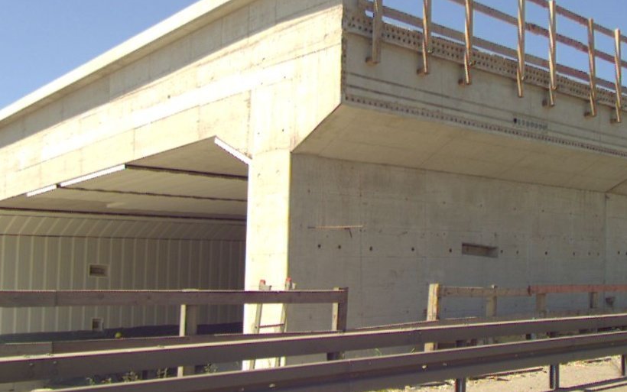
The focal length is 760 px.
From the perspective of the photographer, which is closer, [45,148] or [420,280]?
[420,280]

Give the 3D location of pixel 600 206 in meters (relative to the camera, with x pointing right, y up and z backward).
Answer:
(6.89, -0.28, -18.62)

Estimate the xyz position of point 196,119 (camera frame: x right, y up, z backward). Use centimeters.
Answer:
(-220, 137, -1432)

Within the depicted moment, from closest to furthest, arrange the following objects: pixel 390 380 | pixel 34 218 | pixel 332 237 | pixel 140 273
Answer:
pixel 390 380, pixel 332 237, pixel 34 218, pixel 140 273

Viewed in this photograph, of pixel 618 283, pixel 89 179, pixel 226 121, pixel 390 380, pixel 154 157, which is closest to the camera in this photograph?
pixel 390 380

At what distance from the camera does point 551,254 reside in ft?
55.8

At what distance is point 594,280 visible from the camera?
18.2 m

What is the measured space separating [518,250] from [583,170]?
8.17 feet

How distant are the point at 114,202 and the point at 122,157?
703 cm

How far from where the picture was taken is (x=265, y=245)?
40.6 feet

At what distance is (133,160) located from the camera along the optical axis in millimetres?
16054

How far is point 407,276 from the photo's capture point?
1377 centimetres

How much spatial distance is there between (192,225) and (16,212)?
7.38 meters

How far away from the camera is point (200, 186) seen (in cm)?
1952

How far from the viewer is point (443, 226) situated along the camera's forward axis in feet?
48.0

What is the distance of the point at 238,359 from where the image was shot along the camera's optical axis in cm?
625

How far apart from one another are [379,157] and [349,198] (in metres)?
0.97

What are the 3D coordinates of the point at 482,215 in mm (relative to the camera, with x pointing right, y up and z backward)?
(3388, -393, -15445)

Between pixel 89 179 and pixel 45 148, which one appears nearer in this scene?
pixel 89 179

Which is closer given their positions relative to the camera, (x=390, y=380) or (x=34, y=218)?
(x=390, y=380)

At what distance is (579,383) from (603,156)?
7989 millimetres

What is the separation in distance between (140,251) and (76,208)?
188 inches

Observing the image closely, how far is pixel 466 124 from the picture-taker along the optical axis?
13408mm
